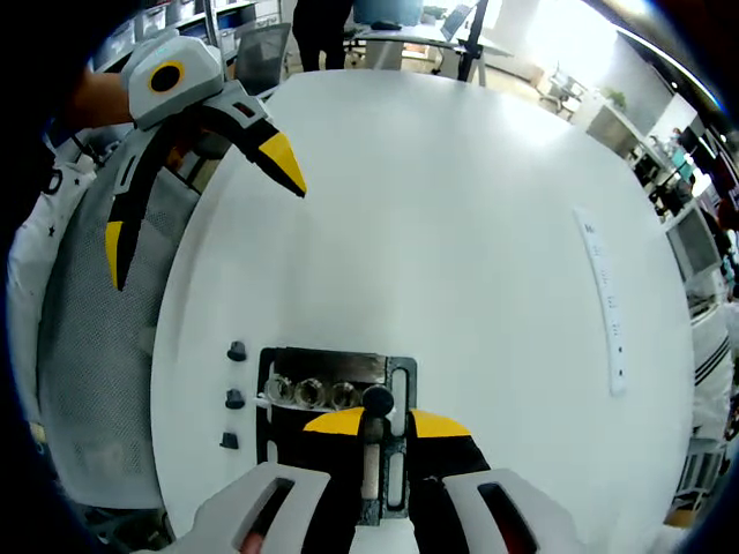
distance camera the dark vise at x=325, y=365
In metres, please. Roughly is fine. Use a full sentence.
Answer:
In camera coordinates, the dark vise at x=325, y=365 has a depth of 0.16 metres.
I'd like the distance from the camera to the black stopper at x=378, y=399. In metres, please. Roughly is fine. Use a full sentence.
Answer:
The depth of the black stopper at x=378, y=399 is 0.13 metres.
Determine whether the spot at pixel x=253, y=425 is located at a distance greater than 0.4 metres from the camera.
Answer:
nope
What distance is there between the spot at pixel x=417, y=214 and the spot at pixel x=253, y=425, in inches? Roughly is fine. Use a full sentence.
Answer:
The distance separating the spot at pixel x=417, y=214 and the spot at pixel x=253, y=425 is roughly 11 inches.
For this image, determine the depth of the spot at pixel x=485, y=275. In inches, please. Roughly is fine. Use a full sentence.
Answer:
The distance from the camera to the spot at pixel x=485, y=275 is 10 inches.
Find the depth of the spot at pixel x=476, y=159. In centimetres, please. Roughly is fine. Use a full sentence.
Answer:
The spot at pixel x=476, y=159 lies at roughly 31 centimetres from the camera.
